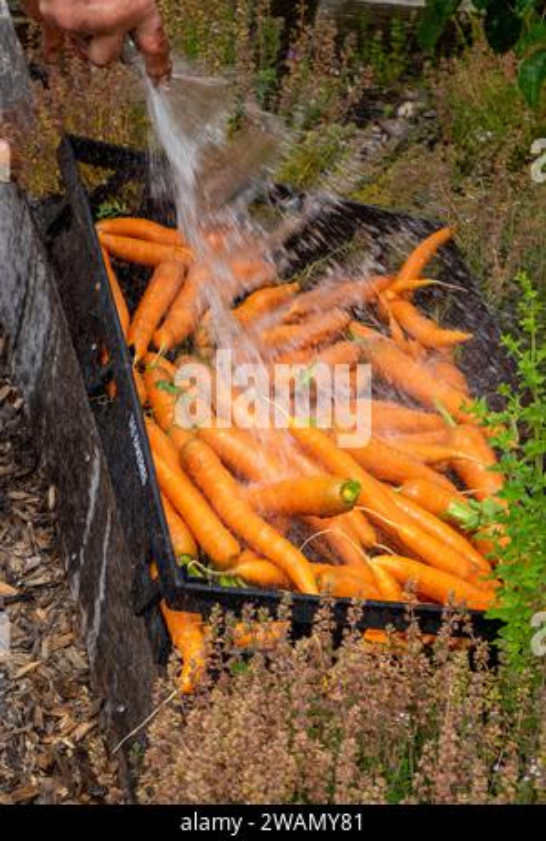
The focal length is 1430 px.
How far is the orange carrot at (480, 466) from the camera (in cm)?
396.7
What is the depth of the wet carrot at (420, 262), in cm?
459.8
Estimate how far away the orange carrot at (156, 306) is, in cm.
431.2
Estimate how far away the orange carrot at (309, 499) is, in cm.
359.5
